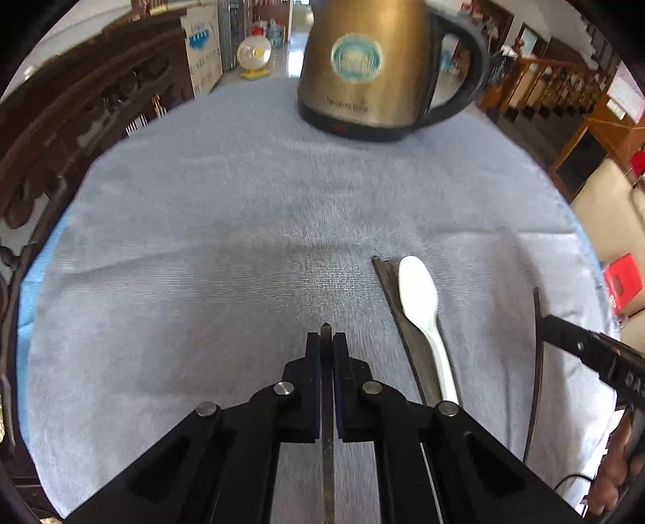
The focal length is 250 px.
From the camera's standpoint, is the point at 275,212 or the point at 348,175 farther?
the point at 348,175

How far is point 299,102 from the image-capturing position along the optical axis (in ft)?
0.802

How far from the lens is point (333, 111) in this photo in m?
0.224

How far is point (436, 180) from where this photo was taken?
23.6cm

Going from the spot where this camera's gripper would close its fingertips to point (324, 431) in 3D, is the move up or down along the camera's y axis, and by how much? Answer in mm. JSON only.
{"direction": "down", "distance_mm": 58}

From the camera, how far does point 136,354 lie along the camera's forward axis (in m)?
0.133

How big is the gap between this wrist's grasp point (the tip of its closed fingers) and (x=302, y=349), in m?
0.025

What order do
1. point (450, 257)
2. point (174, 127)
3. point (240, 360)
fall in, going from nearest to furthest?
1. point (240, 360)
2. point (450, 257)
3. point (174, 127)

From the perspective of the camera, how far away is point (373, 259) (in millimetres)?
182

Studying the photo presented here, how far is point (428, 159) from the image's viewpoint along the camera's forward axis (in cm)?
25.3

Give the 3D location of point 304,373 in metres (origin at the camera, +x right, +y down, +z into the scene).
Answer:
(-0.006, 0.034, 0.084)

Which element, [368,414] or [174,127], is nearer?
[368,414]

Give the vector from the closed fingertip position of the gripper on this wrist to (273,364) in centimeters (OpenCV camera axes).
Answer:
(-3.0, 2.0, 1.4)

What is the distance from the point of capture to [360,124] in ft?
0.759

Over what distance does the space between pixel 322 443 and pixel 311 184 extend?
20.2 centimetres

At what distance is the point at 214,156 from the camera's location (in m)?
0.222

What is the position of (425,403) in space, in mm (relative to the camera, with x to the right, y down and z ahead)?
(69, 84, 140)

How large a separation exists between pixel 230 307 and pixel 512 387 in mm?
233

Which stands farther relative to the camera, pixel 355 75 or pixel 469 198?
pixel 469 198

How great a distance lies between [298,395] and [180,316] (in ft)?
0.389

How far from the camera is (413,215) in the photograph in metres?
0.208

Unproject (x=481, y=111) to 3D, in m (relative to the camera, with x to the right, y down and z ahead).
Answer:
(1.932, -2.005, 2.008)

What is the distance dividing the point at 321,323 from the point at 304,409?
92 millimetres

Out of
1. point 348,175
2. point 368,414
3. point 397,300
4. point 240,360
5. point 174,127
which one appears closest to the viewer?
point 368,414

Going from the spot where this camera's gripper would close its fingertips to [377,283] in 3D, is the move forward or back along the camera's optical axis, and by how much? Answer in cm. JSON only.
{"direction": "forward", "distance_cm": 4.5}

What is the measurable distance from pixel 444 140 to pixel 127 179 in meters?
0.414

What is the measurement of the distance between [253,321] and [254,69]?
246.7 centimetres
